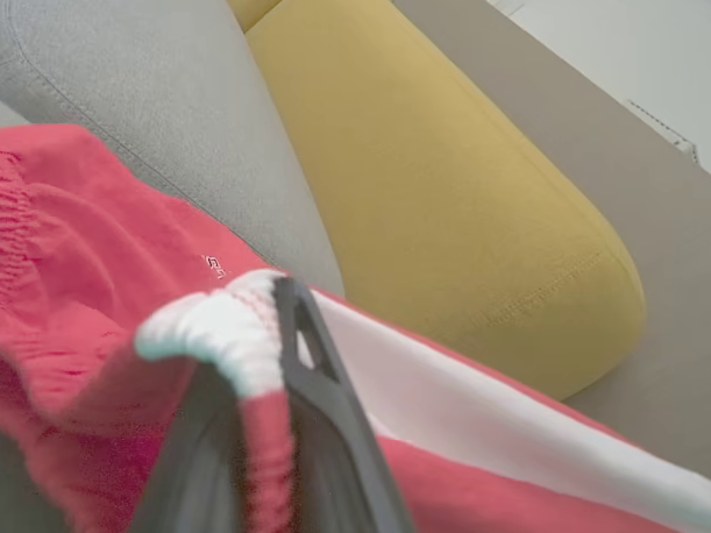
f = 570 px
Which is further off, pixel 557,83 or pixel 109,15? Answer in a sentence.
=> Of pixel 557,83 and pixel 109,15, the one with the larger depth is pixel 557,83.
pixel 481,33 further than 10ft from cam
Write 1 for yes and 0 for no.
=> 0
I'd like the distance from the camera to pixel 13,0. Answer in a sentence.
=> Seen from the camera, pixel 13,0 lies at a depth of 1.4ft.
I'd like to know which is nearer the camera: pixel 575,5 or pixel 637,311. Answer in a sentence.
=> Between pixel 575,5 and pixel 637,311, the lens is nearest to pixel 637,311.
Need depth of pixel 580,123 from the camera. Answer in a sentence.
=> The distance between the lens and pixel 580,123 is 3.9ft.
